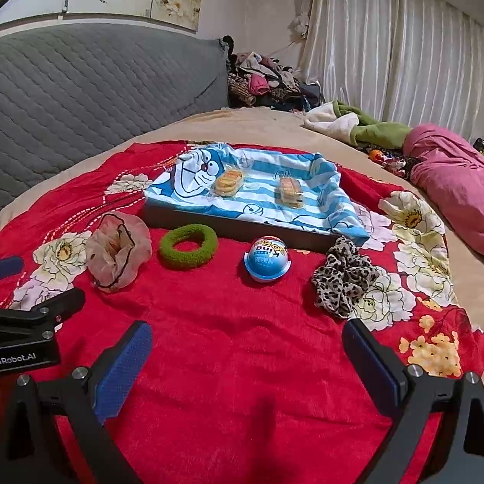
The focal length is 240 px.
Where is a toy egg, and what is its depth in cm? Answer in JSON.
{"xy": [267, 258], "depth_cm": 24.9}
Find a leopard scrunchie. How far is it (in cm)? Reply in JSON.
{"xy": [342, 281], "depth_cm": 23.4}
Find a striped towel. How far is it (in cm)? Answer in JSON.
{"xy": [251, 200], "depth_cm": 40.7}
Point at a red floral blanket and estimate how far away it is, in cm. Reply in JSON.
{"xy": [251, 330], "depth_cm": 20.7}
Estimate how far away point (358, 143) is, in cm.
85.8
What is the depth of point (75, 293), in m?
0.14
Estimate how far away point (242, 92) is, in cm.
147.4
